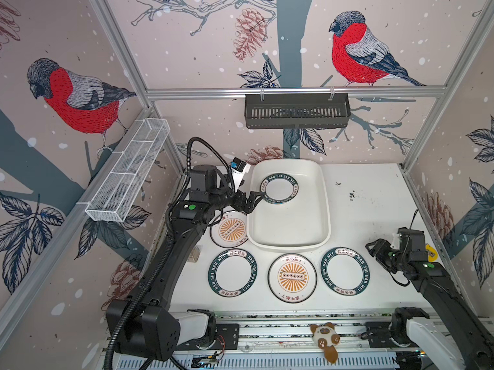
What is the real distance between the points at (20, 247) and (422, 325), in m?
0.97
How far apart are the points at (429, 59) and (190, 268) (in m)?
1.18
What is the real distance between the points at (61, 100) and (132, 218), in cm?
44.6
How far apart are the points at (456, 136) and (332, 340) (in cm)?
83.5
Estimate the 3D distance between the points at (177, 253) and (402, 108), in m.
1.04
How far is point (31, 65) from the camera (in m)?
0.55
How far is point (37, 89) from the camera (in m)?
0.56
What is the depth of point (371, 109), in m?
1.03
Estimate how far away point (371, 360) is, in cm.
71.0
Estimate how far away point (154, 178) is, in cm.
101.2
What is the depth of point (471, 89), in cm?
82.9
